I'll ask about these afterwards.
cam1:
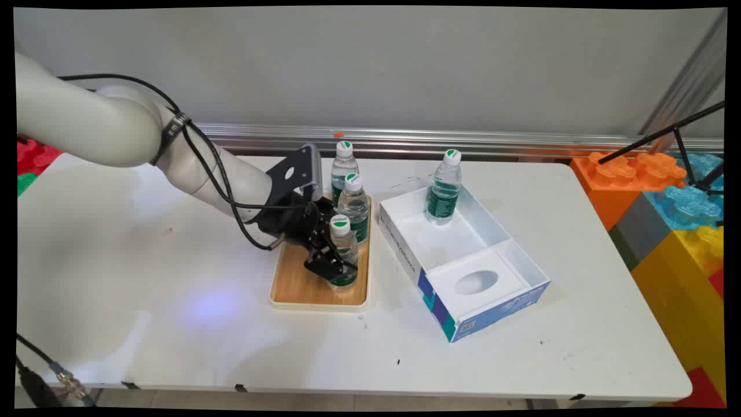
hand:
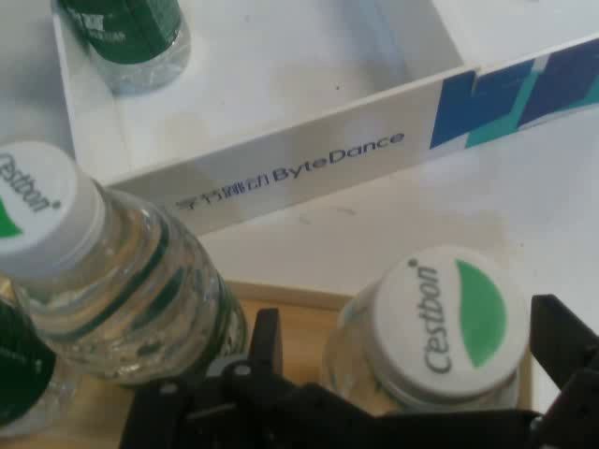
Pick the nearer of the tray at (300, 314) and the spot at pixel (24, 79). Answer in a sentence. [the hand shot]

From the camera's viewpoint, the closer of the tray at (300, 314) and the spot at pixel (24, 79) is the tray at (300, 314).

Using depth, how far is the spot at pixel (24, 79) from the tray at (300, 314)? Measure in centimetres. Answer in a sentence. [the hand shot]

Measured point to point, the spot at pixel (24, 79) and the tray at (300, 314) are 26.3 cm apart.

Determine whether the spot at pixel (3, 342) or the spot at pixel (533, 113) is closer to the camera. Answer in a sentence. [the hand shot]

Between the spot at pixel (533, 113) and the spot at pixel (3, 342), the nearer to the camera turns out to be the spot at pixel (3, 342).

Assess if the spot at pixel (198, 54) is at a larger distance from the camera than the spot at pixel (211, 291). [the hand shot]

yes

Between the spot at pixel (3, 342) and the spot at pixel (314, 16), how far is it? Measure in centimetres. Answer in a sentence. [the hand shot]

The real-world distance between the spot at pixel (314, 16) and the spot at pixel (3, 342) is approximately 28.5 cm.

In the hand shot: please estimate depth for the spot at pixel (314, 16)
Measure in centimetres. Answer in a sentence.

From where the picture was taken, the spot at pixel (314, 16) is about 40.0 cm away.

